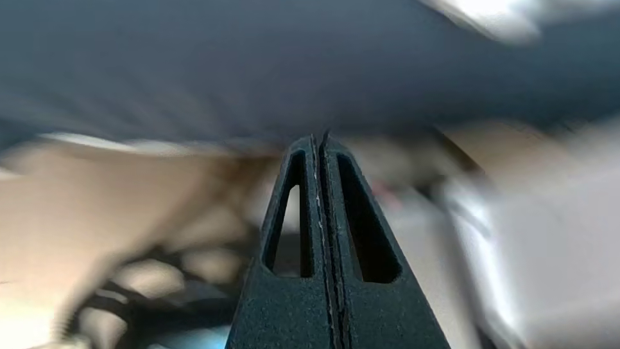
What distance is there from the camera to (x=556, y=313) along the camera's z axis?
0.318 m

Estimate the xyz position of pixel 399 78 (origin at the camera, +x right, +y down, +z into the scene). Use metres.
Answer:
(0.090, -0.098, 0.433)

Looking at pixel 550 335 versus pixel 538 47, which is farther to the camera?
pixel 538 47

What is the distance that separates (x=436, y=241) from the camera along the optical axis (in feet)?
1.161

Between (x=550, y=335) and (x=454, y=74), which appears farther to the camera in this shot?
(x=454, y=74)

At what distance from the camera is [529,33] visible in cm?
44.0

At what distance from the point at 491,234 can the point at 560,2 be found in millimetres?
255

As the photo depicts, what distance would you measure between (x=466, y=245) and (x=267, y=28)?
10.19 inches

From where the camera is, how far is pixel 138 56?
365 millimetres

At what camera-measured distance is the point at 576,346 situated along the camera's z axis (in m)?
0.322

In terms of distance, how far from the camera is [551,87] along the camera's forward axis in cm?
48.8

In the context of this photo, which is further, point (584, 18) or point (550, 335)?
point (584, 18)

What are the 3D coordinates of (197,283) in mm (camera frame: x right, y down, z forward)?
(-85, 82, 311)

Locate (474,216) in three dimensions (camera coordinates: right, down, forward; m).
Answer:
(0.142, 0.036, 0.374)

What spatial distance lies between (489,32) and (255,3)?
9.35 inches

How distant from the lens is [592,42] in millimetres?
464

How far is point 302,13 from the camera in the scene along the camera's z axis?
383 mm

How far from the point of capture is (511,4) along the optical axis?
0.417 m

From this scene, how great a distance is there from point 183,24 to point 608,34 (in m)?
0.442

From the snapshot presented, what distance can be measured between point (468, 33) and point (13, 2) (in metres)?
0.409

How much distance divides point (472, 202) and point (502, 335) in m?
0.109
